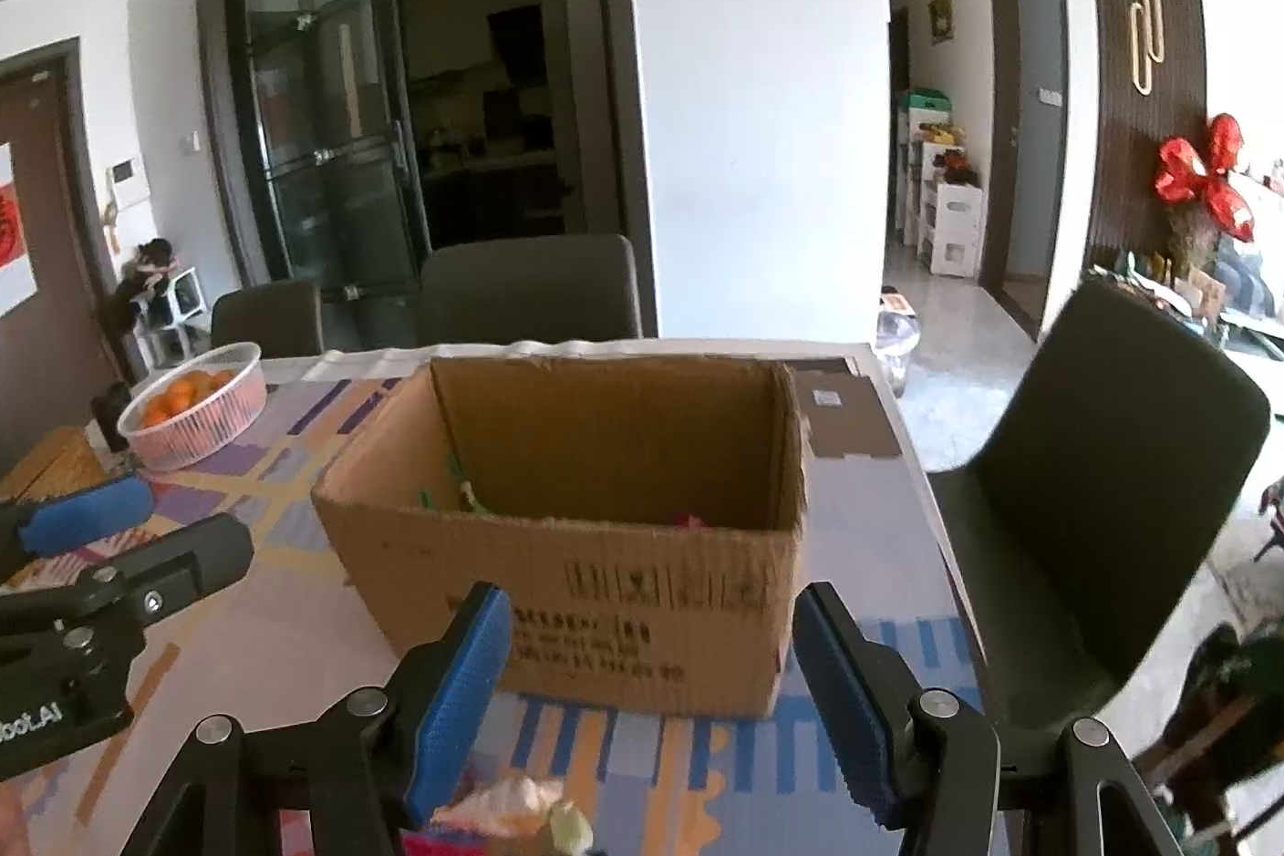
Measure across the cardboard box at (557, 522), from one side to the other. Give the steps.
True span ≈ 20.0 cm
Opposite edges: (548, 696), (566, 358)
Span in the image = sqrt((566 - 548)^2 + (696 - 358)^2) = 338 px
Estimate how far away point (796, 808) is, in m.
0.238
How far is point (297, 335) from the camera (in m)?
0.836
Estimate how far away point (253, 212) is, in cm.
156.3
